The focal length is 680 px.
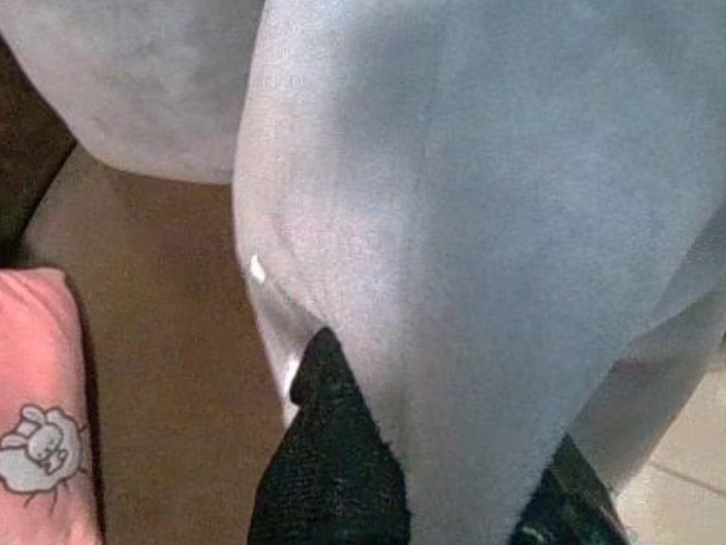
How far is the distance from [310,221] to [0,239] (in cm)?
67.6

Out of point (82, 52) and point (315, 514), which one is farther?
point (82, 52)

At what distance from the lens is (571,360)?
61 mm

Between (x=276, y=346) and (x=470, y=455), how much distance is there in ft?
0.136

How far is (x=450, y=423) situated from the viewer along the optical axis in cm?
6.1

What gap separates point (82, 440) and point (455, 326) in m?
0.600

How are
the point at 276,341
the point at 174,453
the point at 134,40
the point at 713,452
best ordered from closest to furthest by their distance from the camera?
the point at 276,341, the point at 134,40, the point at 174,453, the point at 713,452

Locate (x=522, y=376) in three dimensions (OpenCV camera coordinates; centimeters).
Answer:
(1.4, 0.9, 6.0)

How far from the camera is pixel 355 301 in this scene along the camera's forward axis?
69 mm

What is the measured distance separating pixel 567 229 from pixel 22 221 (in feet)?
2.338

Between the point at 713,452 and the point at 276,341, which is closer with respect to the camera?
the point at 276,341

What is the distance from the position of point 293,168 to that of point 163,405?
54.8 centimetres

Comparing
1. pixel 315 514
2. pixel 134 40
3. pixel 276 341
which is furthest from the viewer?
pixel 134 40

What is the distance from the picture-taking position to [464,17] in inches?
2.90

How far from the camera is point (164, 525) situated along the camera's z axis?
58.8 centimetres

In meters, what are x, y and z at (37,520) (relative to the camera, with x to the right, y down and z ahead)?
(-0.265, 0.202, 0.542)

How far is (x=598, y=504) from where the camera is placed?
0.061m

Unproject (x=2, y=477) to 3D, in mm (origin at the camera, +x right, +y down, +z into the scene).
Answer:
(-280, 159, 518)

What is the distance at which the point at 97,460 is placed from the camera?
1.998 ft

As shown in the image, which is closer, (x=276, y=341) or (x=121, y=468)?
(x=276, y=341)

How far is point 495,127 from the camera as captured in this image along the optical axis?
6.6cm

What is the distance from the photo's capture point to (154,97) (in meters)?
0.453
